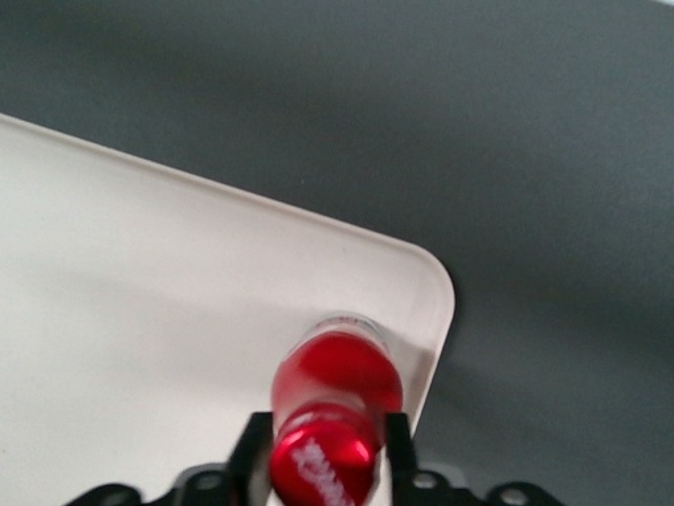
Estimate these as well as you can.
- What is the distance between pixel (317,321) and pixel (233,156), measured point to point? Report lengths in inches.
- ~4.4 in
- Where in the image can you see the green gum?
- Not found
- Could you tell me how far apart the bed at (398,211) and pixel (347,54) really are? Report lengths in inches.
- No bed visible
